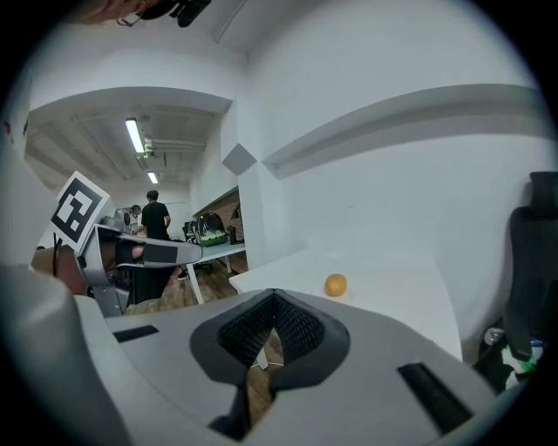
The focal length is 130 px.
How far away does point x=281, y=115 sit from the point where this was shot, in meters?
I'd estimate 0.754 meters.
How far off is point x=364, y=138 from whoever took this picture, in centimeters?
56.2 centimeters, roughly.
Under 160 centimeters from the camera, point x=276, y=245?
Yes.
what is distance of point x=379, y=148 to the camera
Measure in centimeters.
Around 51.7 centimeters.
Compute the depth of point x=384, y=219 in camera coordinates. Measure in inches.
Its depth is about 22.0 inches.
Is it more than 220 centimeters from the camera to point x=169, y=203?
Yes.
